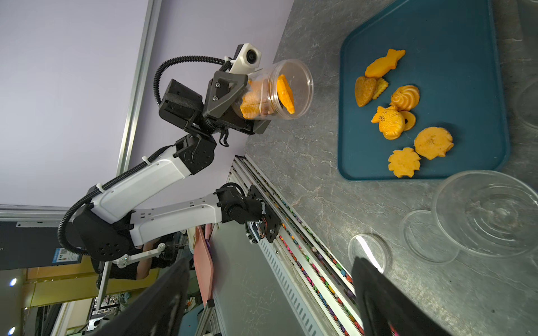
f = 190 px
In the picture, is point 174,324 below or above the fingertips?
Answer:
below
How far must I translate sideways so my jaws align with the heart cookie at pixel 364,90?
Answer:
right by 17.0 cm
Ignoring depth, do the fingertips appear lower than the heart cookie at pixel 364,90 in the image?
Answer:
yes
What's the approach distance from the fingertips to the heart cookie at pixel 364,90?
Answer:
30.4 cm
